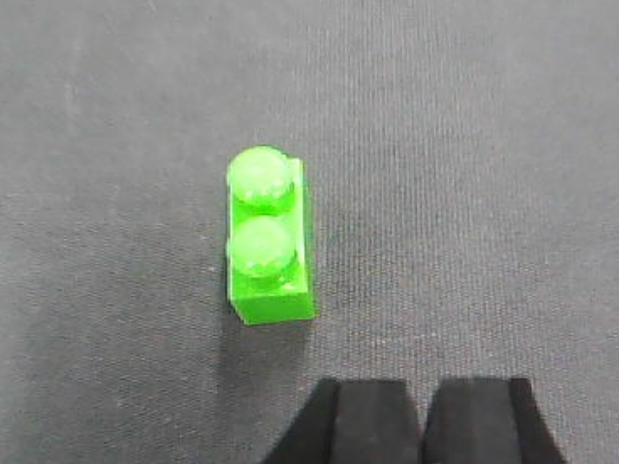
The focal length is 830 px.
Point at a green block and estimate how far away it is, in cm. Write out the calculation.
Pixel: (268, 247)
Edge pixels: (265, 146), (271, 321)
Apparent span = √((271 - 265)² + (321 - 146)²) = 175 px
True span ≈ 7.4 cm
Depth = focal length · true span / apparent span = 830 · 7.4 / 175 = 35.1 cm
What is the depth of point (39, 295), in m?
0.364
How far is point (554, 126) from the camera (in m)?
0.405
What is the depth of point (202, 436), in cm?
34.1
